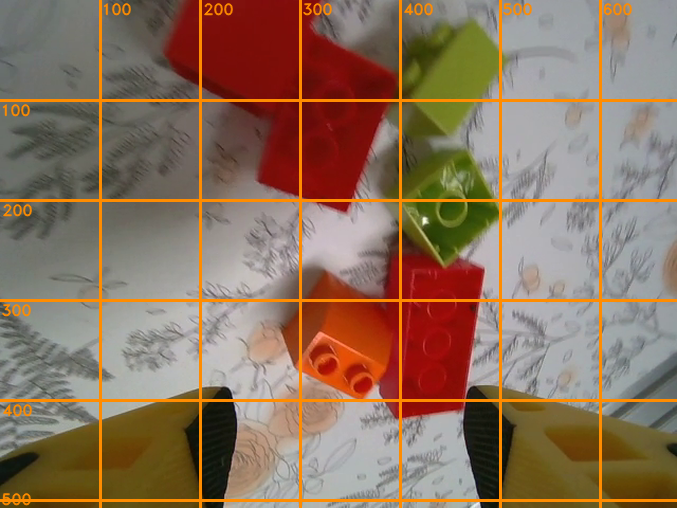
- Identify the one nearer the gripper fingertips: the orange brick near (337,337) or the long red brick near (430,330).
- the orange brick
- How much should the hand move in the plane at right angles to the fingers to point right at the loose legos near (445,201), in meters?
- 0.036 m right, 0.022 m up
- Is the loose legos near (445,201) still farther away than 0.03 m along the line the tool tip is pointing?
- yes
